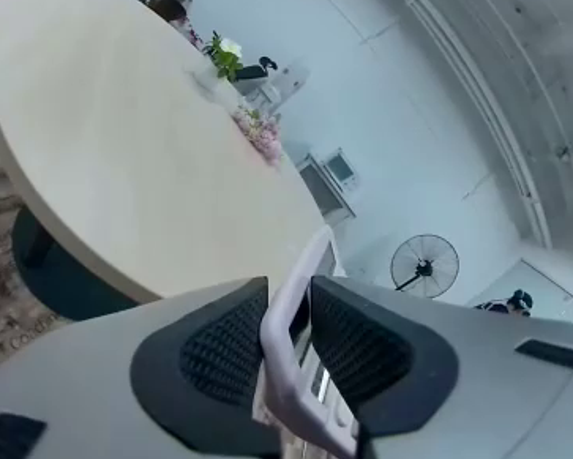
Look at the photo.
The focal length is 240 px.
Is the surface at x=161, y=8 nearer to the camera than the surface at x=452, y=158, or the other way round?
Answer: The surface at x=161, y=8.
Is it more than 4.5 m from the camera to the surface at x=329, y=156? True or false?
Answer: False.
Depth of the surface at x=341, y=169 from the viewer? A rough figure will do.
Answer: 2.6 m.
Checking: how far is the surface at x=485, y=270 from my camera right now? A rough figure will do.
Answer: 3.4 m.
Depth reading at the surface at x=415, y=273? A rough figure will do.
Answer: 2.9 m.
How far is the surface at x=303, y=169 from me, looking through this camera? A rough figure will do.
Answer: 2.8 m.
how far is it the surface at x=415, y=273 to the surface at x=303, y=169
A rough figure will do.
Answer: 1.9 m.
